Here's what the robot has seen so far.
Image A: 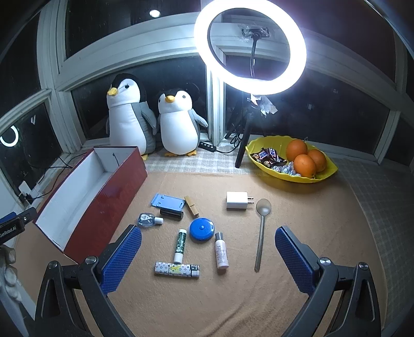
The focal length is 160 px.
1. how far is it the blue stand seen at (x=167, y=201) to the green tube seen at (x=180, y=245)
About 12.5 centimeters, straight-line.
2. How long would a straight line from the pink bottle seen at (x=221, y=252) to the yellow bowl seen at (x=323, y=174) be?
39.5 centimeters
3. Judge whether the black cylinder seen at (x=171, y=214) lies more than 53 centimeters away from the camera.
no
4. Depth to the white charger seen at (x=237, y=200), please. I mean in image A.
It's 34.5 centimeters away.
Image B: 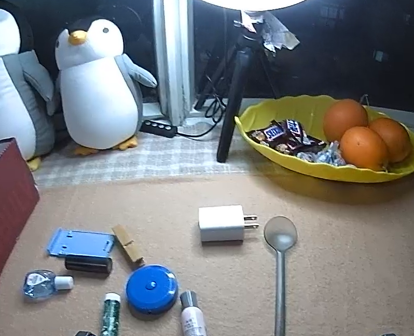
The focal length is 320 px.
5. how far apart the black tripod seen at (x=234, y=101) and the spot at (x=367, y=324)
32.4 centimeters
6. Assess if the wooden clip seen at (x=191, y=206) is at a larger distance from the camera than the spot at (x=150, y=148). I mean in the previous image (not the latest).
no
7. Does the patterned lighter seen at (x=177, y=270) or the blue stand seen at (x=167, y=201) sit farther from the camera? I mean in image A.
My answer is the blue stand.
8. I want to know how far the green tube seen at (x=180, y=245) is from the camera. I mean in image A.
Roughly 28.0 centimeters from the viewpoint.
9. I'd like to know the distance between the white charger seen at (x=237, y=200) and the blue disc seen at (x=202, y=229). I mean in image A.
About 10.1 centimeters.
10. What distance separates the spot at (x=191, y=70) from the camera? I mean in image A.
It's about 42.9 centimeters away.
